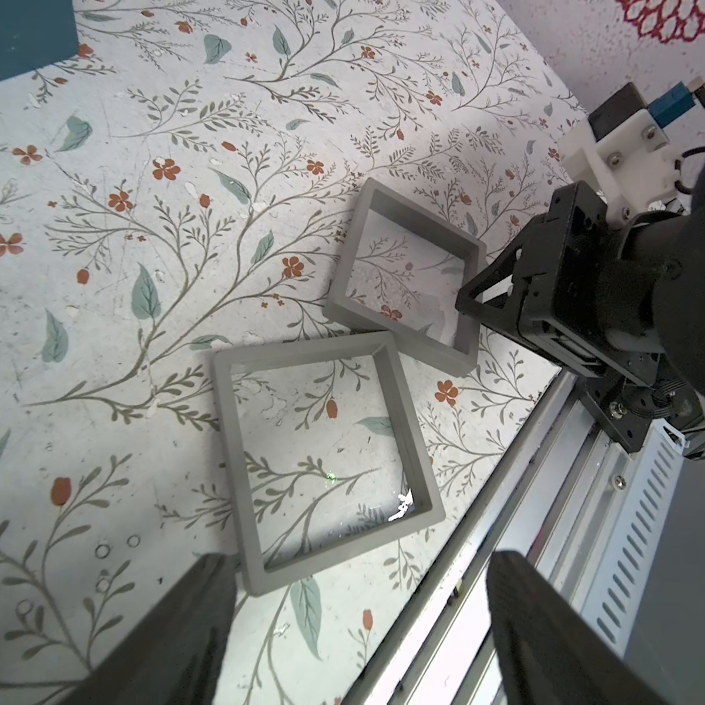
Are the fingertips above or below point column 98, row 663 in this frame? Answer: The fingertips appear above point column 98, row 663 in the frame.
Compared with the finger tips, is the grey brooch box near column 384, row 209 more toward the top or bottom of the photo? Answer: The grey brooch box near column 384, row 209 is closer to the top edge than the finger tips.
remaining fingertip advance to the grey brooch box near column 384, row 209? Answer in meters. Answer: 0.253 meters.
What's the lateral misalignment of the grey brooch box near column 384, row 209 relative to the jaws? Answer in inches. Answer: Something like 0.4 inches to the right.
